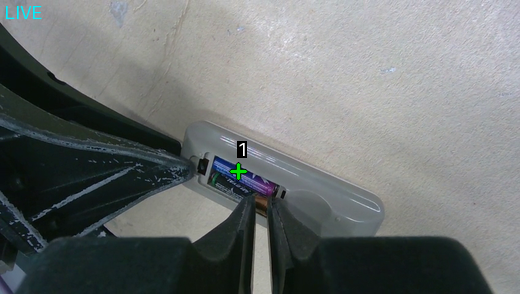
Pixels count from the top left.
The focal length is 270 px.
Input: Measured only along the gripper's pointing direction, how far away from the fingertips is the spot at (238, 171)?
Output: ~0.021 metres
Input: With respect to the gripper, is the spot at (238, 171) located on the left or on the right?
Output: left
